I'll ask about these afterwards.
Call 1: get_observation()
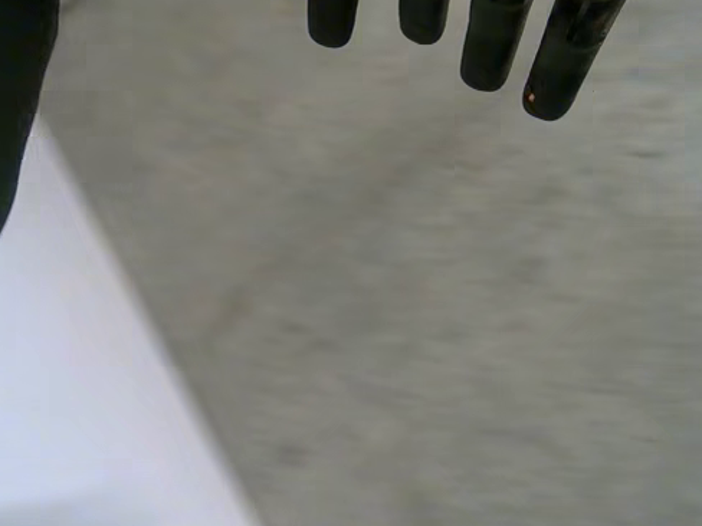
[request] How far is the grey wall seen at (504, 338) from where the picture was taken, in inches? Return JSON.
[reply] {"answer_in": 23.6}
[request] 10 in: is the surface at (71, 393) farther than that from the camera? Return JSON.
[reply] {"answer": true}
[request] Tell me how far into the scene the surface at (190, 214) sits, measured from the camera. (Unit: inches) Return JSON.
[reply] {"answer_in": 28.3}
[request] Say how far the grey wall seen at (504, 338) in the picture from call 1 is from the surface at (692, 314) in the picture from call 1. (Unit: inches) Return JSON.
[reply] {"answer_in": 7.0}
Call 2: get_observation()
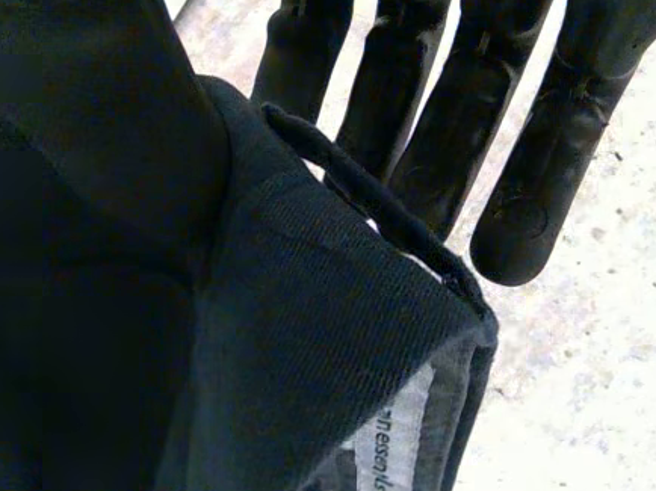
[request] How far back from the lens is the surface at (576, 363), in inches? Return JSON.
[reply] {"answer_in": 22.8}
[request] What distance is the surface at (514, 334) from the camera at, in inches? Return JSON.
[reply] {"answer_in": 24.1}
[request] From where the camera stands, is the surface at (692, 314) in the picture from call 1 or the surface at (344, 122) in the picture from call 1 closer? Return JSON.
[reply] {"answer": "surface at (692, 314) in the picture from call 1"}
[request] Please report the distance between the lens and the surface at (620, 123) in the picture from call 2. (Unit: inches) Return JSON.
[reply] {"answer_in": 23.5}
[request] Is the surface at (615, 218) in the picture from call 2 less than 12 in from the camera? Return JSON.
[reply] {"answer": false}
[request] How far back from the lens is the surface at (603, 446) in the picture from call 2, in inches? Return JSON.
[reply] {"answer_in": 21.9}
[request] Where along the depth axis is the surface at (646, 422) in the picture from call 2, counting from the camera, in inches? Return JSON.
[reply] {"answer_in": 21.3}
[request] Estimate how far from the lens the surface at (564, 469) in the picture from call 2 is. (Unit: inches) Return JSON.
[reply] {"answer_in": 22.4}
